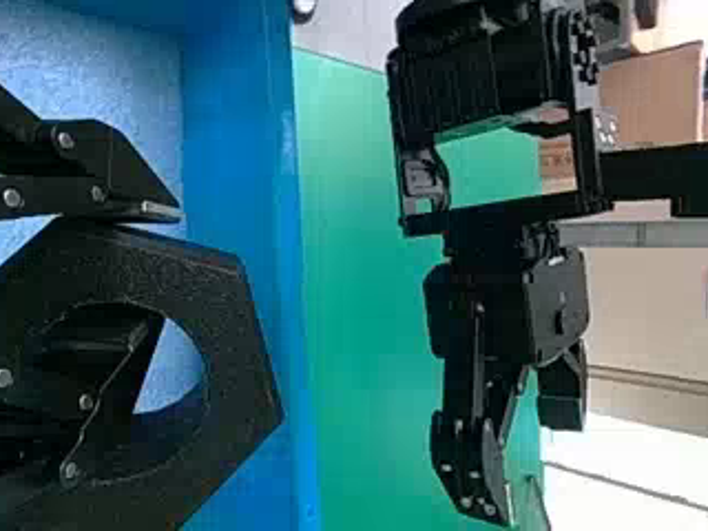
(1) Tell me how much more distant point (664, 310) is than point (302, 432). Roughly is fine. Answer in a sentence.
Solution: The extra depth of point (664, 310) over point (302, 432) is 1474 mm.
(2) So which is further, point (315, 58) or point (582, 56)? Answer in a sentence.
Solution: Comparing point (582, 56) and point (315, 58), the more distant object is point (315, 58).
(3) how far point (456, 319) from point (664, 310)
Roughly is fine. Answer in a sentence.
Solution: Point (456, 319) and point (664, 310) are 1950 mm apart.
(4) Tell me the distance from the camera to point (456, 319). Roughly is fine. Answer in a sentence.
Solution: The camera depth at point (456, 319) is 209 mm.
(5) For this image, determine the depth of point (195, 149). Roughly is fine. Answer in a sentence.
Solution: In camera coordinates, point (195, 149) has a depth of 327 mm.
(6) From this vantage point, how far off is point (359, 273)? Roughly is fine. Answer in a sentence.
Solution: Seen from the camera, point (359, 273) lies at a depth of 486 mm.
